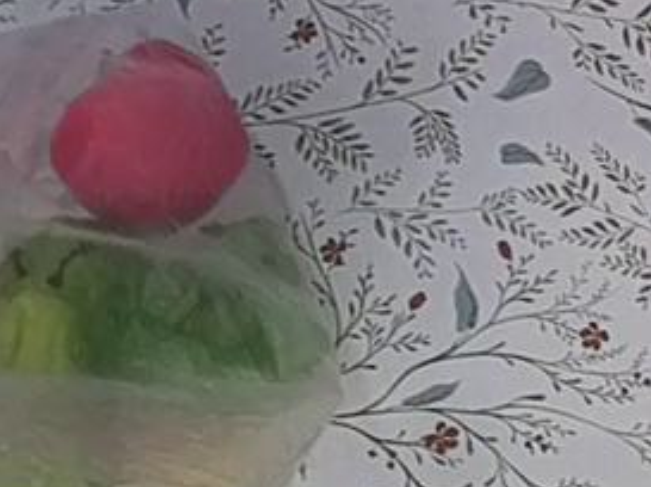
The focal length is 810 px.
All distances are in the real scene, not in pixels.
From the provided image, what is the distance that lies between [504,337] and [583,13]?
0.18m

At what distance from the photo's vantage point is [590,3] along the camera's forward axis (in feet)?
1.35

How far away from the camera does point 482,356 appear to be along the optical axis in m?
0.39

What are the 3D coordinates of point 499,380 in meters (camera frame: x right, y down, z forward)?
(0.085, 0.067, 0.390)

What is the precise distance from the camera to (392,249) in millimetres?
397

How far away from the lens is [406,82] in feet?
1.33

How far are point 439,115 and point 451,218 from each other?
5.2 cm

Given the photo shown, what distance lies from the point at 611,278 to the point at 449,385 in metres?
0.10

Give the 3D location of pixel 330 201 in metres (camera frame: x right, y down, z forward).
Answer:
(0.002, -0.020, 0.399)

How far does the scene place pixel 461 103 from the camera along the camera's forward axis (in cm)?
40.6

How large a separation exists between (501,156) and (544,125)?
0.095 ft

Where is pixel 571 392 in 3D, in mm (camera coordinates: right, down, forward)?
(123, 75, 390)

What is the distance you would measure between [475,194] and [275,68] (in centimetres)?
11.9

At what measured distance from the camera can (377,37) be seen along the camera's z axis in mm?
409

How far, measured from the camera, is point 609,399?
390 millimetres

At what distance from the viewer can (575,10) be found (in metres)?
0.41

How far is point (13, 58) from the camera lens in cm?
39.5
